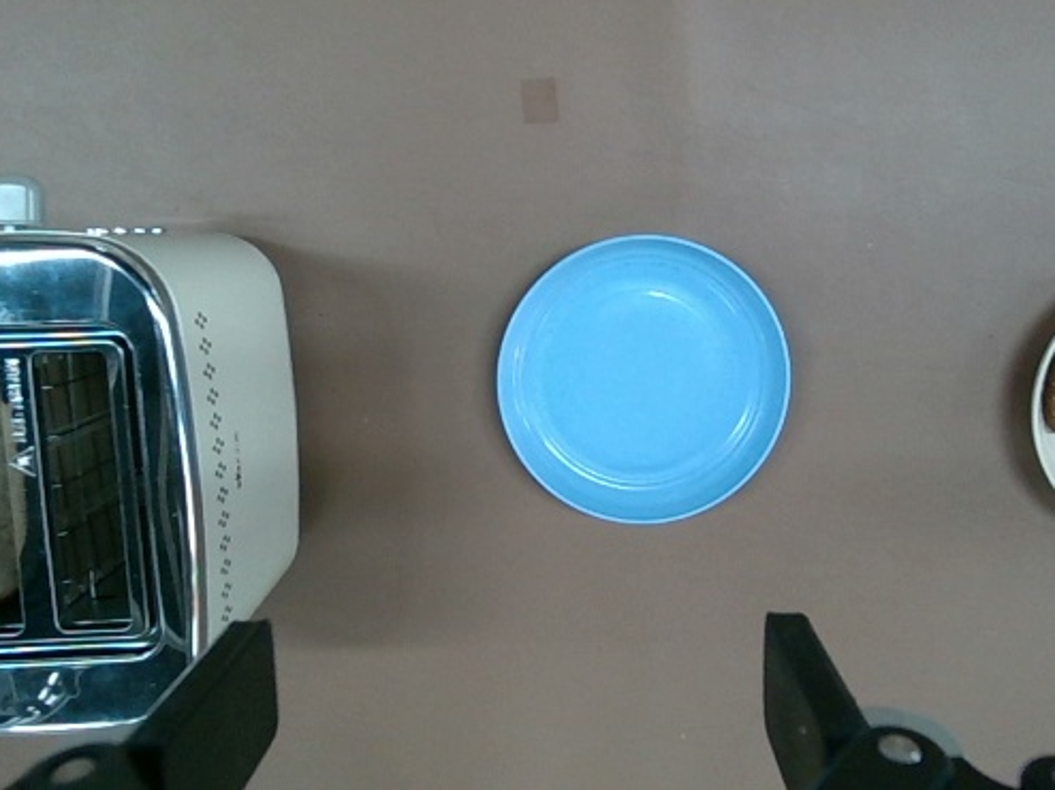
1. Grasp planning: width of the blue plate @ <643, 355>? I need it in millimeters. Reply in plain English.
The true width of the blue plate @ <643, 355> is 198 millimeters.
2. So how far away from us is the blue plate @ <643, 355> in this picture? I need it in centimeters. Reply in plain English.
The camera sees the blue plate @ <643, 355> at a depth of 57.3 centimeters.
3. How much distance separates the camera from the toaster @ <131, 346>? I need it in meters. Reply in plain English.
The toaster @ <131, 346> lies at roughly 0.388 meters from the camera.
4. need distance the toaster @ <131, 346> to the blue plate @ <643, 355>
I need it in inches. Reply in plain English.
The real-world distance between the toaster @ <131, 346> and the blue plate @ <643, 355> is approximately 12.4 inches.
